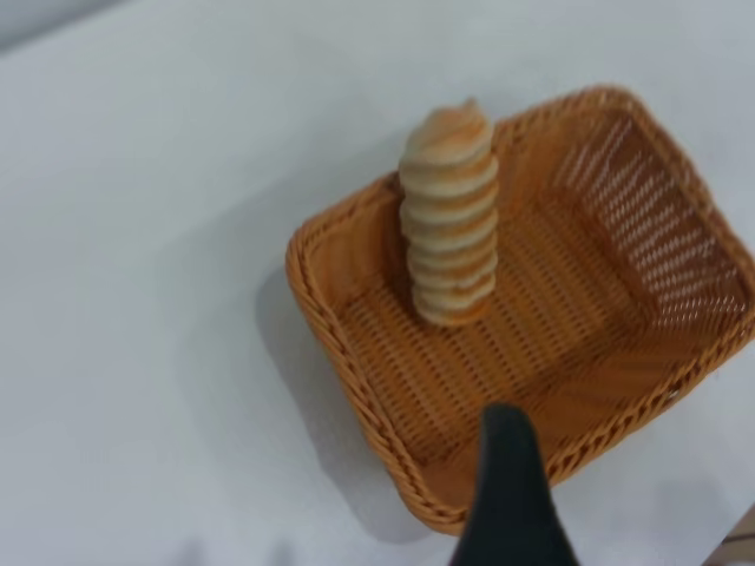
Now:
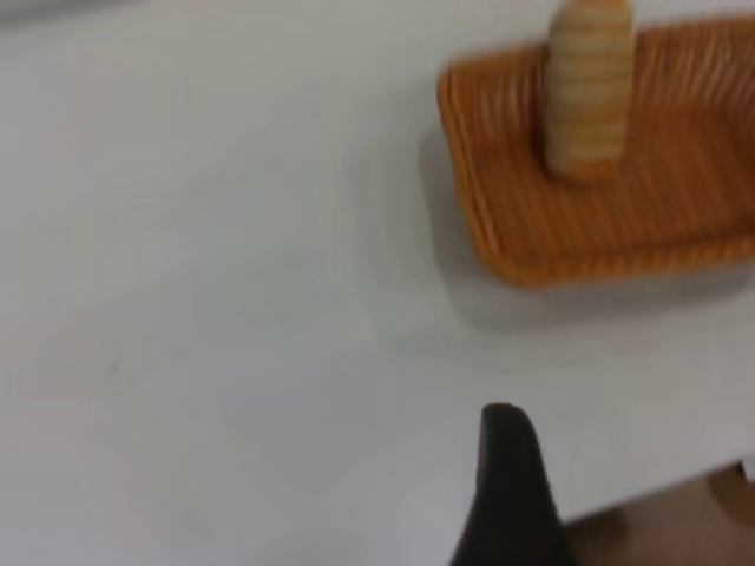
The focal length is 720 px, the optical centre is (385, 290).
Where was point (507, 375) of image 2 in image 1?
out of view
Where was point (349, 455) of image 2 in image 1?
out of view
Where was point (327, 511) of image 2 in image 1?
out of view
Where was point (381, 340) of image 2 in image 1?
out of view
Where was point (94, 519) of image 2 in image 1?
out of view
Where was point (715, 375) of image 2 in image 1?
[702, 515]
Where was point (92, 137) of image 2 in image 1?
out of view
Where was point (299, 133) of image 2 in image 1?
[125, 297]
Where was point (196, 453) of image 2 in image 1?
out of view
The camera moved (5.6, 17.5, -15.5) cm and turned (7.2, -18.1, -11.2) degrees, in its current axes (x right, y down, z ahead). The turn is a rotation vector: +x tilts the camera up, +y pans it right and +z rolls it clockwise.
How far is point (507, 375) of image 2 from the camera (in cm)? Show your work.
In image 1: out of view, so can't triangulate
Depth by eye ≈ 50.0 cm
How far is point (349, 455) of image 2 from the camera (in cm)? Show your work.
In image 1: out of view, so can't triangulate
Depth by eye ≈ 47.4 cm
